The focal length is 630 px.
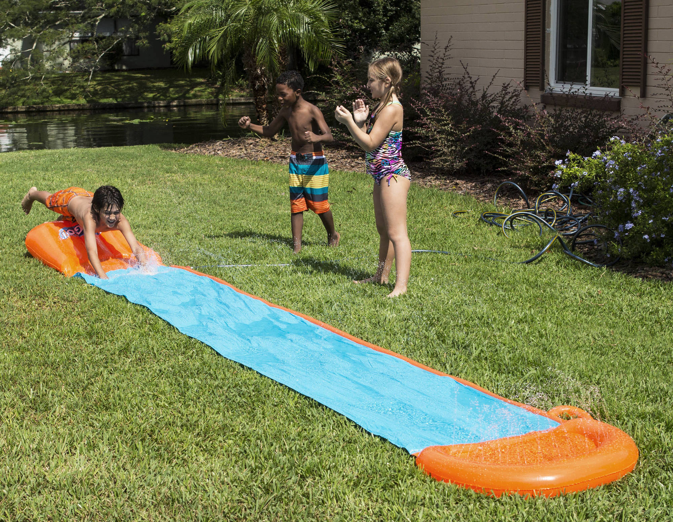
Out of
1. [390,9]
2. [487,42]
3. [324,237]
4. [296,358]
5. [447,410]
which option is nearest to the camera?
[447,410]

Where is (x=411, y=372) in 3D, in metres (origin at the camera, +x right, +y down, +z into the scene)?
(0.42, 0.62, 3.49)

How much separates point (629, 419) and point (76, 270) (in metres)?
4.35

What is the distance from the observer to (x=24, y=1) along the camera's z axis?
3070 centimetres

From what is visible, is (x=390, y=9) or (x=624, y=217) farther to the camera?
(x=390, y=9)

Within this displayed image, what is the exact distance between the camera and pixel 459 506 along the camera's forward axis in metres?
2.46

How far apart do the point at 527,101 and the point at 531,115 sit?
0.35 m

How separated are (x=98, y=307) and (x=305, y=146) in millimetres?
2409

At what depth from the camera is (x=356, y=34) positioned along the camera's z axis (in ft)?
86.2

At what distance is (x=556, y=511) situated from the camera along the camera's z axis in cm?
241

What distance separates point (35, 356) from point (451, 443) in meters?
2.54

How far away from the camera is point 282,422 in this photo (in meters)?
3.05

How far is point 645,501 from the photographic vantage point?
2436mm

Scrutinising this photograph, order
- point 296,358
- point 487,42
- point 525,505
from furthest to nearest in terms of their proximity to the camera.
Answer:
point 487,42, point 296,358, point 525,505

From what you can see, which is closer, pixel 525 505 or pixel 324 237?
pixel 525 505

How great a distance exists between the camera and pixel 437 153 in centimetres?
1010

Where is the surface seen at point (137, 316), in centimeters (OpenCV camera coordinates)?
(-139, 39, 441)

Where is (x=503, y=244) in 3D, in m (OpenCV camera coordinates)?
(1.61, -0.16, 6.08)

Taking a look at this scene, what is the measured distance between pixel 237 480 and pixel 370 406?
825 mm

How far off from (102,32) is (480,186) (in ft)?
124

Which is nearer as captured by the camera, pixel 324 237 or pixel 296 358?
pixel 296 358

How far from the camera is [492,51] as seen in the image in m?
10.4

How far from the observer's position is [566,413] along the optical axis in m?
3.02
